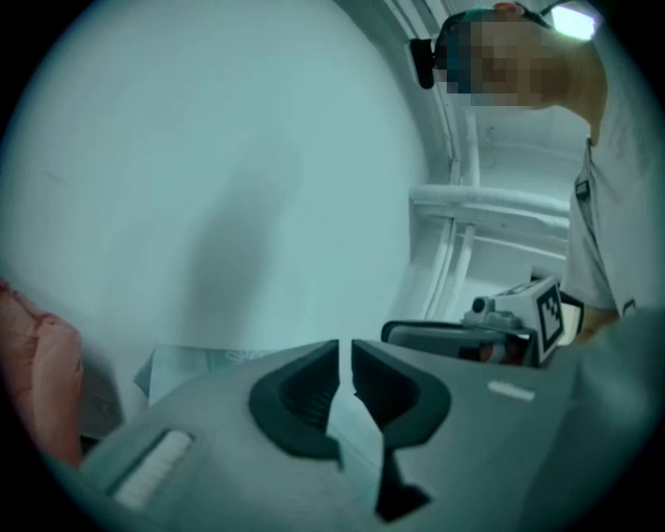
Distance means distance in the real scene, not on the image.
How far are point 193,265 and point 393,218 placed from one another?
3.940 ft

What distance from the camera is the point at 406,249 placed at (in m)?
1.46

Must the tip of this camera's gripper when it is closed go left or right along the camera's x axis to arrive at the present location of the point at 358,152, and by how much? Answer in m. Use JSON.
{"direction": "right", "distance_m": 0.097}

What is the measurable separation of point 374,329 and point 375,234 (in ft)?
2.78

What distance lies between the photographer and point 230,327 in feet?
1.55

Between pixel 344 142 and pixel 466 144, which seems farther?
pixel 466 144

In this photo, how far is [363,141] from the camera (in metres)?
0.74

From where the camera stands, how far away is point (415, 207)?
1.40 metres

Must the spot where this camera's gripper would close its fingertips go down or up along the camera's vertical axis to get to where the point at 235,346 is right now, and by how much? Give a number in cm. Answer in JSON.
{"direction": "down", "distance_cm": 25.5}

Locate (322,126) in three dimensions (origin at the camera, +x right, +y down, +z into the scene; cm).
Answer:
(-7.5, -61.3, 54.8)

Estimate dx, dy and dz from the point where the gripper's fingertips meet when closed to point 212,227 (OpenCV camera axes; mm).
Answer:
(-386, -170, 273)

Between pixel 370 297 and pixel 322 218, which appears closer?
pixel 322 218

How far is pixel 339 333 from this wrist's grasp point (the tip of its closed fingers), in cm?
91.6

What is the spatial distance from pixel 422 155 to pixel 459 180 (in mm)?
482

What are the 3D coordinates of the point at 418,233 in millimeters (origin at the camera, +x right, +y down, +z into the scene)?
(876, -367, 1622)

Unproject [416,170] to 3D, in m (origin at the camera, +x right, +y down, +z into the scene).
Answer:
(0.750, -0.936, 1.308)

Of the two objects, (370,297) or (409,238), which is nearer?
(370,297)

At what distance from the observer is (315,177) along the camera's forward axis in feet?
1.96

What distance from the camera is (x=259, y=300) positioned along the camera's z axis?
542mm

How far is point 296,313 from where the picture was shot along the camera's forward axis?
2.231ft

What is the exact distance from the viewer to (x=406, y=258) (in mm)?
1506

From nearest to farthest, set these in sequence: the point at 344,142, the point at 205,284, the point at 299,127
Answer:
the point at 205,284 → the point at 299,127 → the point at 344,142

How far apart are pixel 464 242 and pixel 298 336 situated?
60.72 inches

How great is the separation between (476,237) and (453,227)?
1.089ft

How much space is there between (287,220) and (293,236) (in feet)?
0.22

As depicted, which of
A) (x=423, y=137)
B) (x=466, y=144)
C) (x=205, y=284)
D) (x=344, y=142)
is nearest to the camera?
(x=205, y=284)

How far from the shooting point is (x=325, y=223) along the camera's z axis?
0.69 meters
